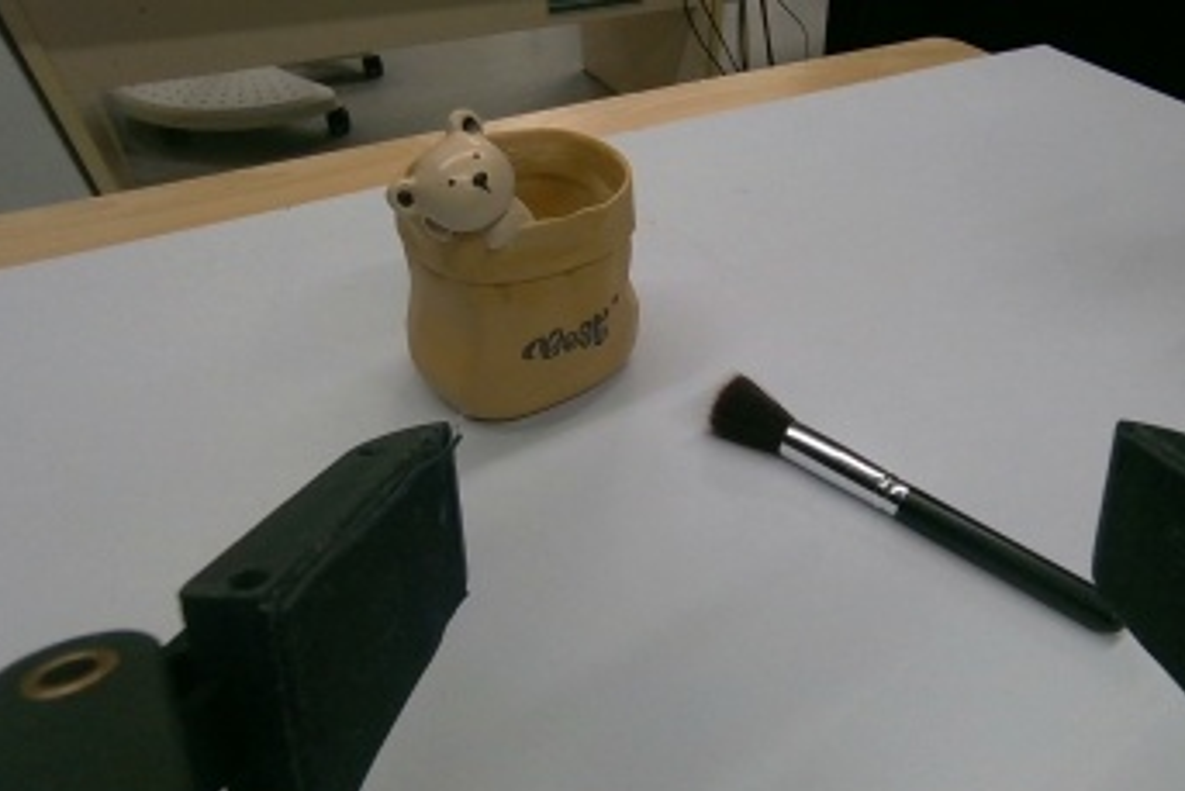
What would you say the width of the tan bear cup is?
Answer: 0.072 m.
How long is the tan bear cup in reality?
Answer: 0.104 m.
What's the spatial distance between the fluffy black makeup brush @ x=910, y=502 and the tan bear cup @ x=519, y=284?
Answer: 0.143 m.
